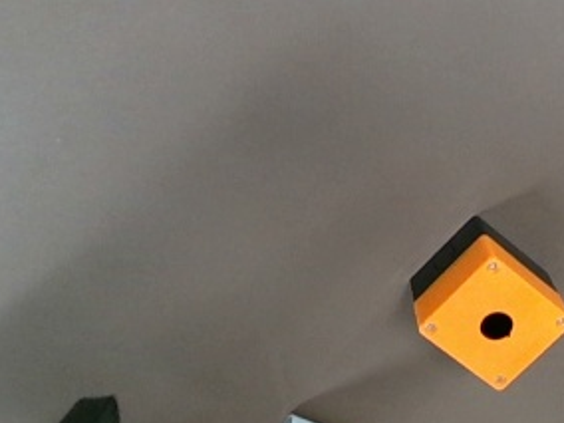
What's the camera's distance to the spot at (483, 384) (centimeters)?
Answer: 58.8
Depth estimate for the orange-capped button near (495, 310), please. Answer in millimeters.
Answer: 490
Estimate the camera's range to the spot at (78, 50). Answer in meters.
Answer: 0.497
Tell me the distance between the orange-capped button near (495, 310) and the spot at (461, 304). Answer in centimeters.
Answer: 2.3
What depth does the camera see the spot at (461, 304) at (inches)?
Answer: 19.3
